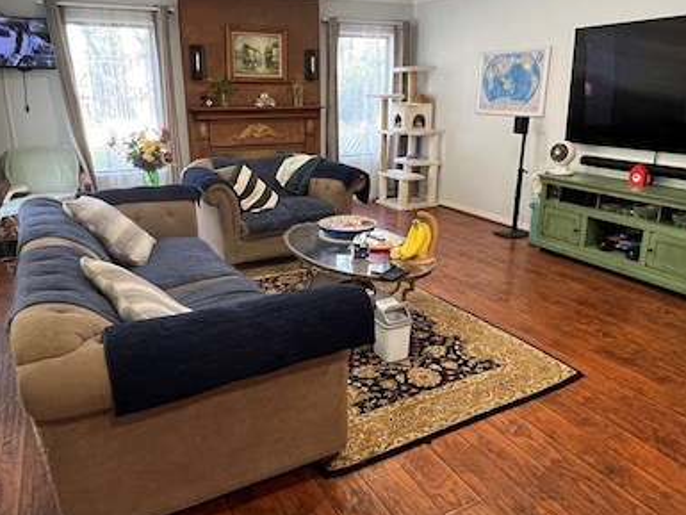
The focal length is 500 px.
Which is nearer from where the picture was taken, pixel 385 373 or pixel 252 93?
pixel 385 373

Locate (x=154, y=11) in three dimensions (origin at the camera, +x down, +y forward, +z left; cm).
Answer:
(-252, 500, 193)

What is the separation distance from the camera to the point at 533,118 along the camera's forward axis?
16.4 feet

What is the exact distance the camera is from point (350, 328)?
1699 millimetres

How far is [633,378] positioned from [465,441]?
108 centimetres

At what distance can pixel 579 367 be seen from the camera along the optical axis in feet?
8.87

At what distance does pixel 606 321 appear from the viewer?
324 cm

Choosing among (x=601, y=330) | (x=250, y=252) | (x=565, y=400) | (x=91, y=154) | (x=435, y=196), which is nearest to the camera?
(x=565, y=400)

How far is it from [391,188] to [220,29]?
2784 mm

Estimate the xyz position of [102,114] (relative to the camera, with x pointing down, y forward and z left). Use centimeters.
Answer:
(-147, 506, 248)

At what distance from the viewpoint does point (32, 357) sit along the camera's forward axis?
1289mm

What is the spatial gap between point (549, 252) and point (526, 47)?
206cm

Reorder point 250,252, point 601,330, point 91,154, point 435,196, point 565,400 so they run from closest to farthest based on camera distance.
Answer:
point 565,400 < point 601,330 < point 250,252 < point 91,154 < point 435,196

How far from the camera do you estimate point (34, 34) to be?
4566 mm

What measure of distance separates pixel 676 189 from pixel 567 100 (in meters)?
1.32

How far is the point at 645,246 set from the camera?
3718 mm

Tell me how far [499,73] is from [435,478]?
14.8 feet

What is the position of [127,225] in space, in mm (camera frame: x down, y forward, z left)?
(-187, 2831, 1229)

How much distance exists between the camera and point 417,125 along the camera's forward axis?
6.12m

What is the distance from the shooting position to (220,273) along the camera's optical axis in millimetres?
2634

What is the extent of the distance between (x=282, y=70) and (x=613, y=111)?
3432 mm

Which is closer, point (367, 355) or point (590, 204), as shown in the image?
point (367, 355)

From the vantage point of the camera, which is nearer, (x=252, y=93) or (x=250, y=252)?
(x=250, y=252)
